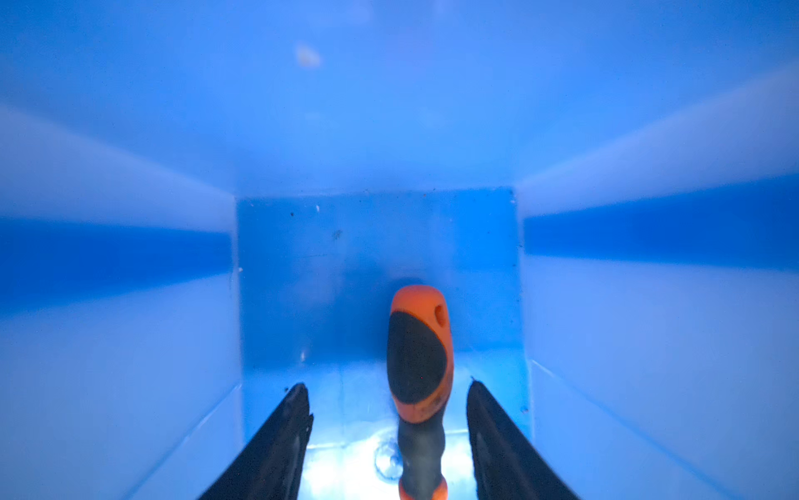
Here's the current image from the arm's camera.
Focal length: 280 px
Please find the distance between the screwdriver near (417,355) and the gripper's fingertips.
Approx. 0.018m.

